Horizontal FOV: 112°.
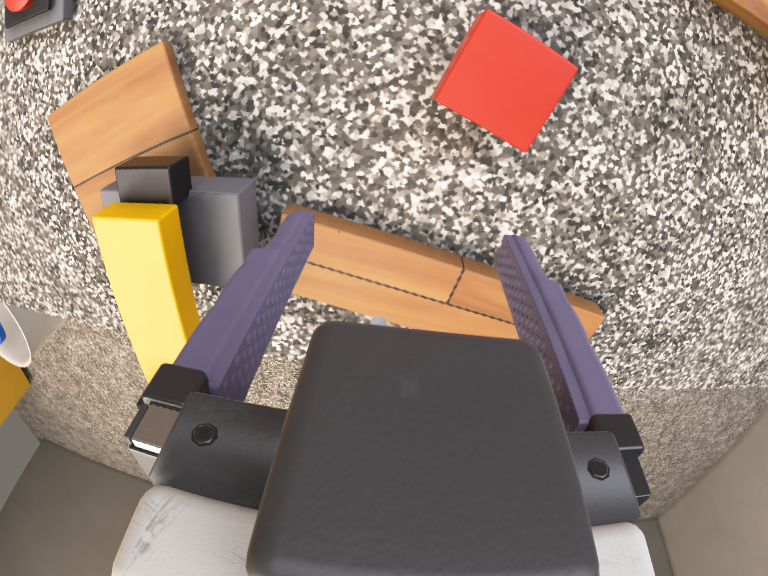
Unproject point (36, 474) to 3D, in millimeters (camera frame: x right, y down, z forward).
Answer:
(-2934, 1575, 2113)

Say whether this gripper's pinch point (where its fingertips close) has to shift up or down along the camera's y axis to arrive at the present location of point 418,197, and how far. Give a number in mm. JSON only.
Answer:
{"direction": "up", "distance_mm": 50}

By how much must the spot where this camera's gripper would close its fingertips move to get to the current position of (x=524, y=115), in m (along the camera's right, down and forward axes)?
(0.074, -0.082, 0.042)

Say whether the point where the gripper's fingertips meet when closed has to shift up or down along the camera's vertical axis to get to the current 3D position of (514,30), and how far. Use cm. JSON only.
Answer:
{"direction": "up", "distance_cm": 12.6}

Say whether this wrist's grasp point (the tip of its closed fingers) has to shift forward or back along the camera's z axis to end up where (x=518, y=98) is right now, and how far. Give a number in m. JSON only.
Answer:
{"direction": "forward", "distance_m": 0.037}

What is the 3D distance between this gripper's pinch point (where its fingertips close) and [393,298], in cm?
16.3

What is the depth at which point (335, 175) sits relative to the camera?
0.296m

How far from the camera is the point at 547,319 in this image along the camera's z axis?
111mm

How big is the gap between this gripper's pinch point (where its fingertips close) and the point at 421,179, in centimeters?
14.3

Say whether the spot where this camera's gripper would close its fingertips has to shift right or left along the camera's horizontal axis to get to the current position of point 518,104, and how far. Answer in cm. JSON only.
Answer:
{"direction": "right", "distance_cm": 7.0}

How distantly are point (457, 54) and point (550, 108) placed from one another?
0.065 metres

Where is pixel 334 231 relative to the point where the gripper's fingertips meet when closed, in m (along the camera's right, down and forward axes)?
(-0.048, -0.022, 0.130)

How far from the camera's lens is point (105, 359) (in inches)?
64.54

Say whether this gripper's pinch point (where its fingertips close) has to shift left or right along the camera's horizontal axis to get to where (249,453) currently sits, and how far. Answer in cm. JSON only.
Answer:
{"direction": "left", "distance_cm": 3.1}

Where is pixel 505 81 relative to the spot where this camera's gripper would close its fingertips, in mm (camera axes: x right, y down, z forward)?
(61, -99, 32)

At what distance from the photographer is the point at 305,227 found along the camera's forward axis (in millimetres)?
150

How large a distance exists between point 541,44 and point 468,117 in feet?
0.212

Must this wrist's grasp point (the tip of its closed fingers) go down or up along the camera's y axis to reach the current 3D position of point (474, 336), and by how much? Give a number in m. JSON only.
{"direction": "down", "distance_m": 0.027}

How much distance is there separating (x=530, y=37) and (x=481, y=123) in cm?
6.2

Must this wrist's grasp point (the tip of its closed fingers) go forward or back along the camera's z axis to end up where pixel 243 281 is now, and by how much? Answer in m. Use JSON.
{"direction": "back", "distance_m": 0.055}
